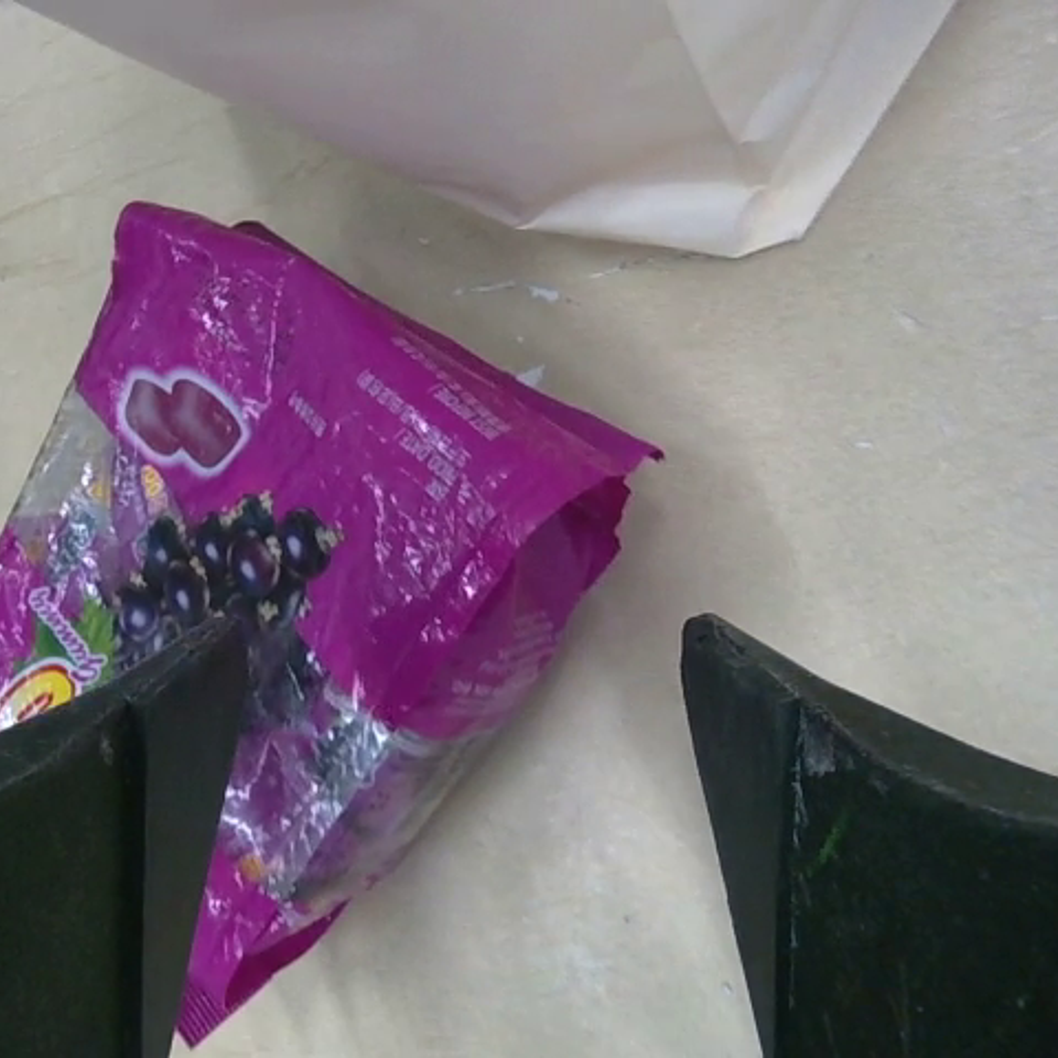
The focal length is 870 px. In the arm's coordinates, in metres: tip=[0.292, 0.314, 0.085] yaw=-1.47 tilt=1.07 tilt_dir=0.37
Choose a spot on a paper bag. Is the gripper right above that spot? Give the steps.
Paper bag: pixel (666, 122)
Going straight down, the gripper lands at: (508, 632)
Offset right in the image ≈ 0.034 m
Offset up in the image ≈ 0.092 m
Image right, in the arm's axes = (cos(yaw), sin(yaw)) = (cos(-1.47), sin(-1.47)) = (0.101, -0.995)
Image up, in the arm's axes = (-sin(yaw), cos(yaw)) = (0.995, 0.101)
Move = offset right * image right + offset up * image up = 0.034 * (0.101, -0.995) + 0.092 * (0.995, 0.101) = (0.095, -0.025) m
New position = tip + move = (0.292, 0.314) + (0.095, -0.025) = (0.387, 0.289) m
Length of the move = sqrt(0.095^2 + (-0.025)^2) = 0.098 m
Lined up (within 0.02 m)? 0.098 >= 0.02, so no
